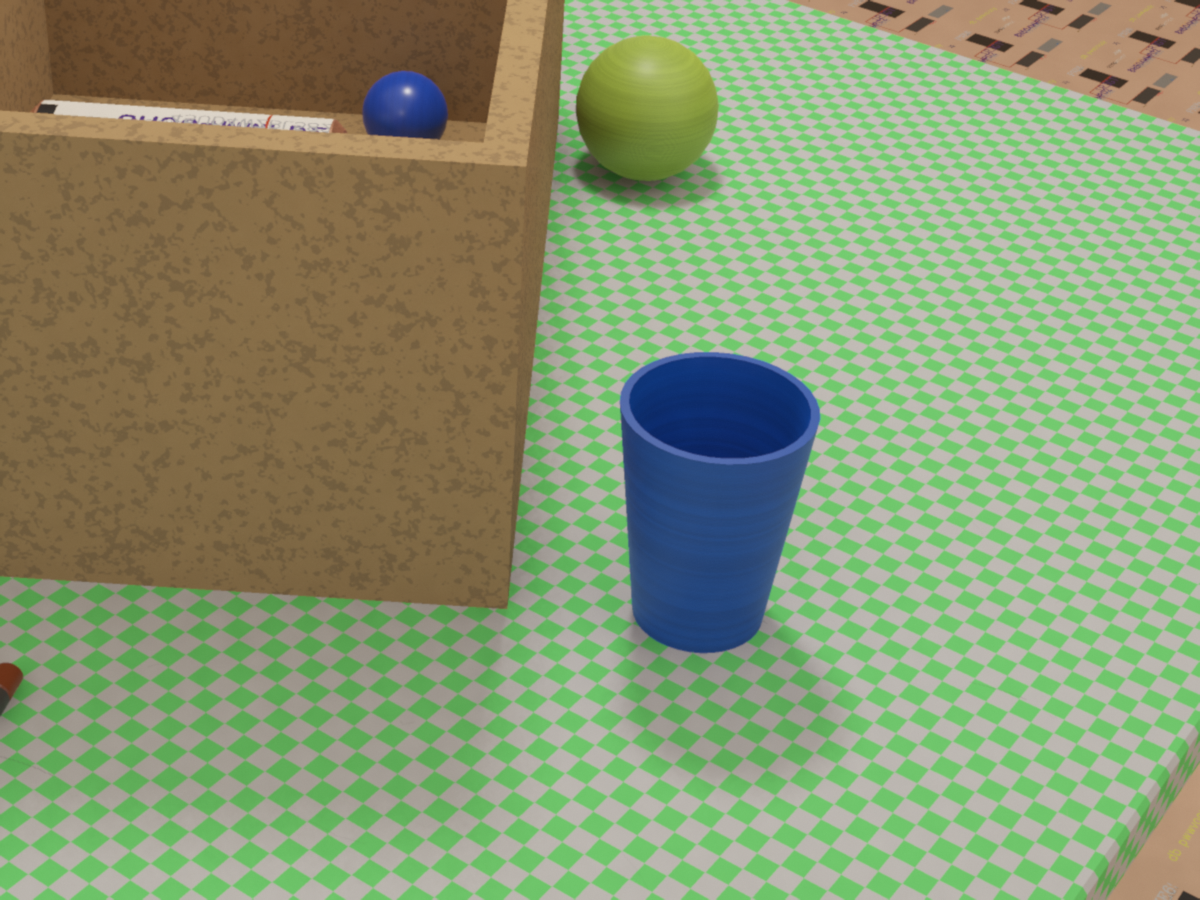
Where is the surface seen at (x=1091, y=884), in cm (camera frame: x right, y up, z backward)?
(14.8, -13.1, -62.2)

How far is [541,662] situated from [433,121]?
351 millimetres

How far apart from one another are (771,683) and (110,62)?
1.646ft

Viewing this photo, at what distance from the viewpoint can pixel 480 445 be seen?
671 millimetres

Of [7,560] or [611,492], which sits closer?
[7,560]

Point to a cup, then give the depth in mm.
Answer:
[709,504], 652 mm

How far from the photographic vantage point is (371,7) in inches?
38.41

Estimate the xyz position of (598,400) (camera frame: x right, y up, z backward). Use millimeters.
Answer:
(-1, 20, -820)

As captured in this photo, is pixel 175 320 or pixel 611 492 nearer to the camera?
pixel 175 320

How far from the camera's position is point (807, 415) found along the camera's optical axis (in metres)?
0.671

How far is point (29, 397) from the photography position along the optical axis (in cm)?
66.6

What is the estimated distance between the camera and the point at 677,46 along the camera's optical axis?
0.946 m

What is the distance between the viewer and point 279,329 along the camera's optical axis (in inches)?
25.51

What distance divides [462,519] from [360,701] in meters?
0.069

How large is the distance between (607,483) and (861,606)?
0.364 feet

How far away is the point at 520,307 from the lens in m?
0.644

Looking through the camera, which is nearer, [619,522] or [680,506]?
[680,506]

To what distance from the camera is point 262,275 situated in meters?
0.637
